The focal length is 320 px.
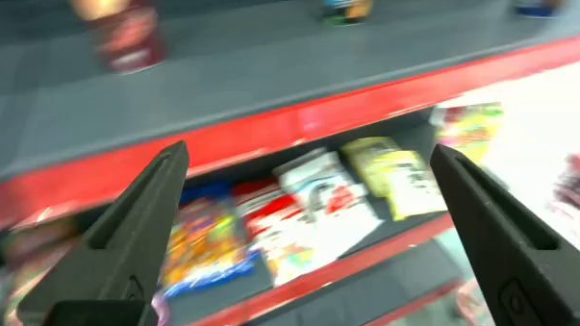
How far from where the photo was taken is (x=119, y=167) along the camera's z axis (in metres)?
0.282

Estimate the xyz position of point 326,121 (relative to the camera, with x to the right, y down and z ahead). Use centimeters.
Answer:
(4.0, -4.4, 34.4)

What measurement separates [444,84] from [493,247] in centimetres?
34.8

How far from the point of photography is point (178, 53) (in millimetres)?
429

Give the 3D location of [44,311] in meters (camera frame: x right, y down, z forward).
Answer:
(-0.049, 0.030, 0.061)

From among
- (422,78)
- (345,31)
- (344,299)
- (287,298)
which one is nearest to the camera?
(422,78)

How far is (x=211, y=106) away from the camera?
0.333 meters

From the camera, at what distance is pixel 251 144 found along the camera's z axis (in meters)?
0.321

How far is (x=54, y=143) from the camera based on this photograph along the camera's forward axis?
29.5 centimetres

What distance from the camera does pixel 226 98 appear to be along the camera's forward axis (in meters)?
0.344

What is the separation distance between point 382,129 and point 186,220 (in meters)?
0.582

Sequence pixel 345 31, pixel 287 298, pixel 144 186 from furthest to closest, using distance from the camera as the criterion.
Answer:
pixel 287 298 > pixel 345 31 > pixel 144 186

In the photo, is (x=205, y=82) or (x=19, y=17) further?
(x=19, y=17)

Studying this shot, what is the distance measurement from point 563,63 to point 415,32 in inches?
8.88

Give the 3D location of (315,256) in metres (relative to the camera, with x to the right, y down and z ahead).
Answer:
(0.051, 0.195, 0.647)

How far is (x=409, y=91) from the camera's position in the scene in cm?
37.1

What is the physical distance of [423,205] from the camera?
2.393ft

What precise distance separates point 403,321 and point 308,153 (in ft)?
2.225

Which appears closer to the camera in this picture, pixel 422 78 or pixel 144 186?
pixel 144 186

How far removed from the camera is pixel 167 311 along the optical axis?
0.572m

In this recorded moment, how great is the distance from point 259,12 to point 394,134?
55.5 centimetres

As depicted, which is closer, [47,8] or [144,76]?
[144,76]

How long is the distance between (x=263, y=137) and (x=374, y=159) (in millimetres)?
557
